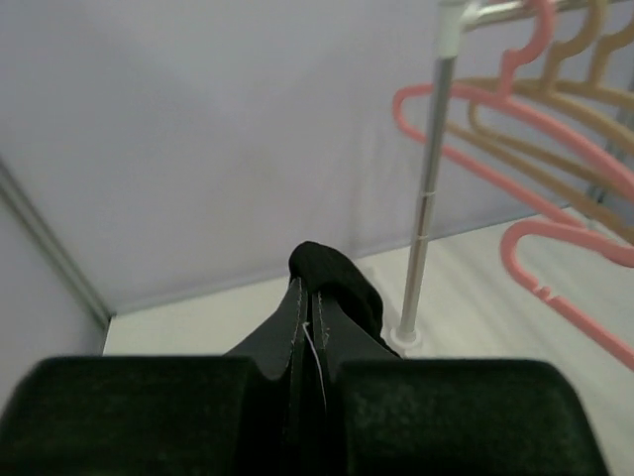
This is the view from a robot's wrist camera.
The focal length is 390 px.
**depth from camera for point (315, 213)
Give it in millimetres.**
797 mm

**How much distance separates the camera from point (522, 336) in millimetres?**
680 mm

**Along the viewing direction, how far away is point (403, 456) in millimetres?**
30 mm

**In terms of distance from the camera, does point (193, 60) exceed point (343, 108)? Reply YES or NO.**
NO

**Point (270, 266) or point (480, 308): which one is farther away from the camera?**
Point (270, 266)

